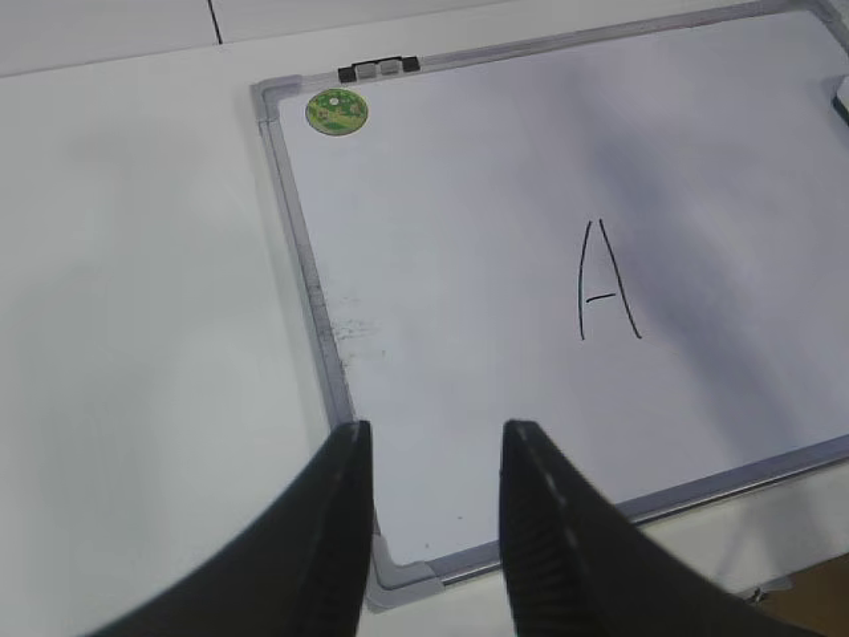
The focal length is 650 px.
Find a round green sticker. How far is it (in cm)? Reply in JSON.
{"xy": [337, 112], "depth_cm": 58.5}
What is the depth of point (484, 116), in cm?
59.2
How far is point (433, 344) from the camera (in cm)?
48.4
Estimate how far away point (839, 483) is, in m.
0.451
